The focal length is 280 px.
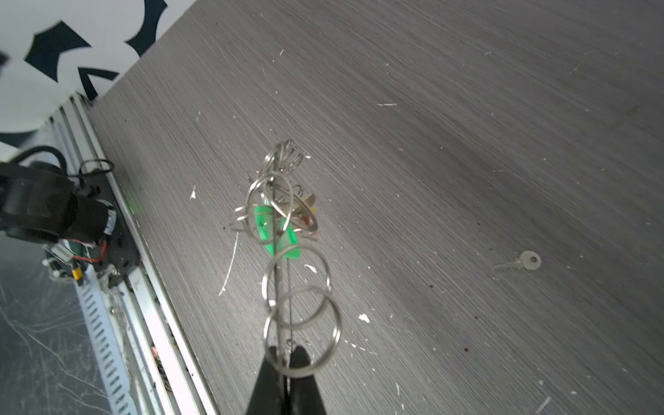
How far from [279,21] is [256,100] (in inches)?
5.39

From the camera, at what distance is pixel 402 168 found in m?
0.347

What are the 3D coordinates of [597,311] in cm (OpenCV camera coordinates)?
(22.4, 8.2, 28.6)

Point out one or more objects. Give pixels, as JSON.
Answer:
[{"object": "green tag", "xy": [271, 230]}]

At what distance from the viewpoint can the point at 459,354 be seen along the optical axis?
29.2 centimetres

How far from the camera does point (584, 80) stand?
339mm

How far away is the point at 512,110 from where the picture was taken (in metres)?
0.343

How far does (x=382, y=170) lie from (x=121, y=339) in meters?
0.401

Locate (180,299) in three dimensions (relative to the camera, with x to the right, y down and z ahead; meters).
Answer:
(-0.203, 0.115, 0.351)

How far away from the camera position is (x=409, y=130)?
1.172 ft

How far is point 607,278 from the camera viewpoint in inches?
11.47

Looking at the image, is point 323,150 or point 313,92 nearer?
point 323,150

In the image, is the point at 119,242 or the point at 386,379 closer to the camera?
the point at 386,379

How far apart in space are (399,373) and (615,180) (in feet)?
0.869

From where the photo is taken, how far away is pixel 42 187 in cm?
28.6

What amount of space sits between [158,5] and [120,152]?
1.000 ft

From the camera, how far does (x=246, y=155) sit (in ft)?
1.280

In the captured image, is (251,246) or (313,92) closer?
(251,246)
